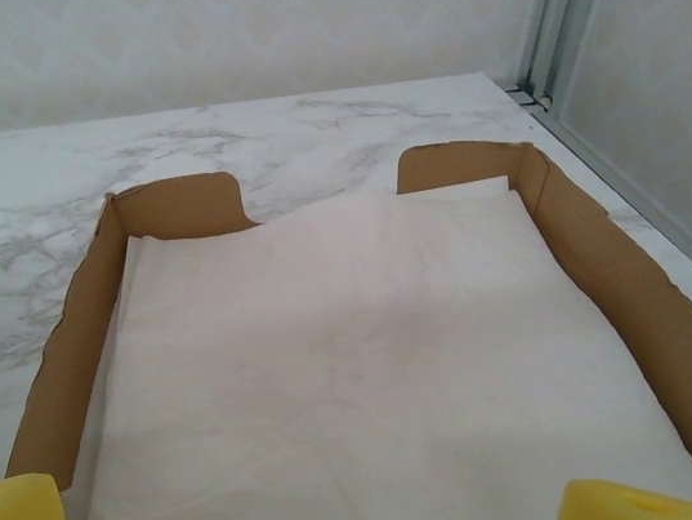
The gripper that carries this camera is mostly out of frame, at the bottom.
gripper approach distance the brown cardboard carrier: 8.3 cm
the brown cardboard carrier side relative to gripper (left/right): Right
